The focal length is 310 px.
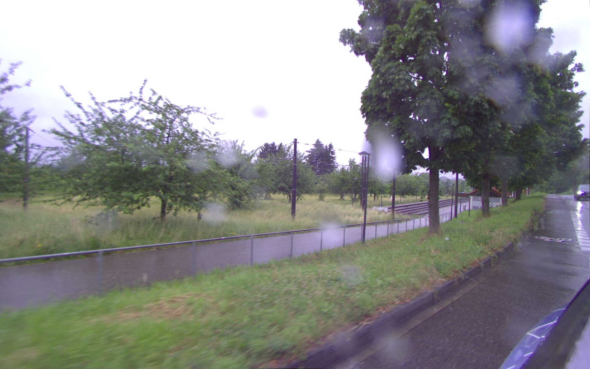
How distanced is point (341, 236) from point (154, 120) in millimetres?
11609

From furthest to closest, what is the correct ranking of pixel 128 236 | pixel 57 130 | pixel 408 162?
pixel 57 130, pixel 128 236, pixel 408 162

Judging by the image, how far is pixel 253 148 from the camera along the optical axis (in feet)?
108

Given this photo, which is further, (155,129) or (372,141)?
(155,129)

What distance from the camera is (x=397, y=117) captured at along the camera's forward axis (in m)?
8.19

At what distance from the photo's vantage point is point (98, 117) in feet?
41.1

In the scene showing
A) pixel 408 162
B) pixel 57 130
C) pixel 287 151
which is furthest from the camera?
pixel 287 151

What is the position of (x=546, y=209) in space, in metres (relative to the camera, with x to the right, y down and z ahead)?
(14.68, 1.60, 17.51)

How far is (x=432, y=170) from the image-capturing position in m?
9.38

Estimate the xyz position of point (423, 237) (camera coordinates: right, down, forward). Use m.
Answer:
(4.13, 1.68, 9.48)

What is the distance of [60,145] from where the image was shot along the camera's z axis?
1334 cm

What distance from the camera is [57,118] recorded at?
13532 millimetres

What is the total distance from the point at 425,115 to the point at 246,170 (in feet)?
84.2

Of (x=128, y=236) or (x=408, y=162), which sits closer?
(x=408, y=162)

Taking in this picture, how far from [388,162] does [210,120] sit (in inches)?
341

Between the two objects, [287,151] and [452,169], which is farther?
[287,151]

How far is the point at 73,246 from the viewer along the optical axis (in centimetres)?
894

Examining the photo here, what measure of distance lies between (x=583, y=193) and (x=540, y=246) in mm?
29322

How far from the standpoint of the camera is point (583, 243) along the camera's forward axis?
7749 millimetres

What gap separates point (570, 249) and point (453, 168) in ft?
9.97

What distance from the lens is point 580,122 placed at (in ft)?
85.4

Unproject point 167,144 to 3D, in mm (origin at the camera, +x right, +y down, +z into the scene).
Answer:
(-5244, -1481, 12989)

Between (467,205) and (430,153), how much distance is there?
154 feet
